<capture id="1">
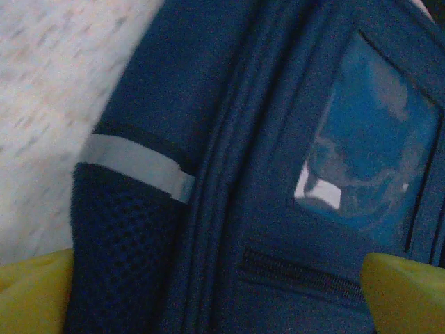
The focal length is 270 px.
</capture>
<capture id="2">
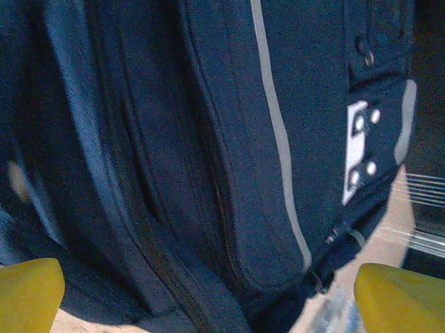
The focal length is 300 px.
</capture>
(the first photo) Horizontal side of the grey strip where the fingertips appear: right
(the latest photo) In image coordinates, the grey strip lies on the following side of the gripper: right.
